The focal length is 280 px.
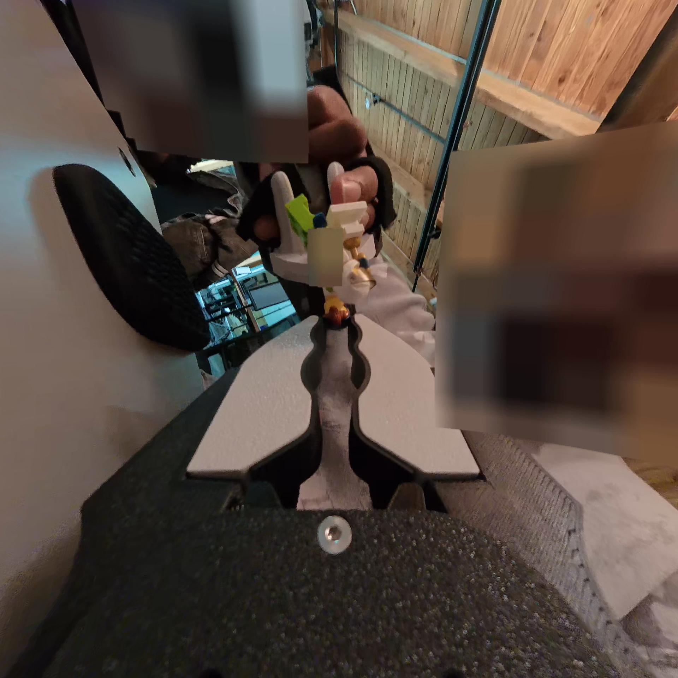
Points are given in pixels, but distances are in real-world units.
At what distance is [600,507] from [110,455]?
34.9 cm

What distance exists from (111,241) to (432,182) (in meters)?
4.256

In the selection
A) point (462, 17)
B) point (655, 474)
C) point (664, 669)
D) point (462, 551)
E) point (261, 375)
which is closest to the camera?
point (462, 551)

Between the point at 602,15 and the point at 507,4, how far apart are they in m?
0.780

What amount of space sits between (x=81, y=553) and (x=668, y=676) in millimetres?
317

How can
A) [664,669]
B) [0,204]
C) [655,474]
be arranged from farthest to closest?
1. [655,474]
2. [664,669]
3. [0,204]

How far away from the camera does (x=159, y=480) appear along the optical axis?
60 mm

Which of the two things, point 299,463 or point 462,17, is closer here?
point 299,463

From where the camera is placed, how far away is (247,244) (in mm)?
920

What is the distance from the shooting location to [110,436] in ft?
0.393

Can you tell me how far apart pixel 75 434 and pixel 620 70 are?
121.38 inches

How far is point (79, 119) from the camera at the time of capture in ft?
0.871

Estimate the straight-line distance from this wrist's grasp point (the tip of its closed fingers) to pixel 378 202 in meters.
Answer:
0.085

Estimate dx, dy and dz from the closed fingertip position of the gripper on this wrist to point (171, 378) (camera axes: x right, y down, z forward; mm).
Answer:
(-122, 38, 66)

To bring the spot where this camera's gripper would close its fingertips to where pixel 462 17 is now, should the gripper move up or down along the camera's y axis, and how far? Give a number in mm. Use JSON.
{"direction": "up", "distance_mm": 2850}

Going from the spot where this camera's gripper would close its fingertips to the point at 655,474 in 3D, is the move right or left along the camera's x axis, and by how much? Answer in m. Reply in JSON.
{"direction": "right", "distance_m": 2.327}

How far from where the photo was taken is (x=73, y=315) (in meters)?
0.132

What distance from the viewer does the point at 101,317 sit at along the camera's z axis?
15.3 centimetres

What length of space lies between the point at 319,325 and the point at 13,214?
0.138 meters

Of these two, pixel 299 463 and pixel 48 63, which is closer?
pixel 299 463

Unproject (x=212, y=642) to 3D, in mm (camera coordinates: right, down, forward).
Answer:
(-17, 41, 38)

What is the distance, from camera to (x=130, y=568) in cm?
4.8

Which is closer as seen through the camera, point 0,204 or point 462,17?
point 0,204

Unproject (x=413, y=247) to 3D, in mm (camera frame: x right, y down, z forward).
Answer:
(1184, -1466, 4532)

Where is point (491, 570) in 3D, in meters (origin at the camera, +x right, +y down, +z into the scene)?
(0.024, 0.037, 0.045)

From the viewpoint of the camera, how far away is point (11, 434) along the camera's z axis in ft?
0.265

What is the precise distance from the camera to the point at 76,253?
15.7 cm
